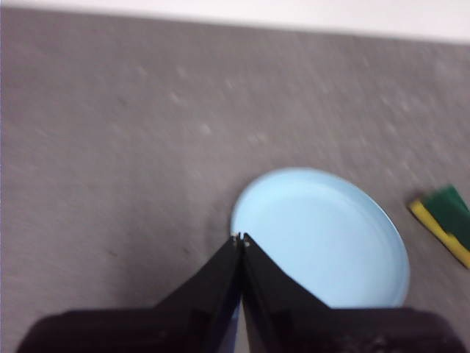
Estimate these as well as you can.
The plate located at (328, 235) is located 29.5 cm from the end effector's fingertips.
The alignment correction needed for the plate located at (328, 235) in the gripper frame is 10.6 cm to the right and 13.6 cm down.
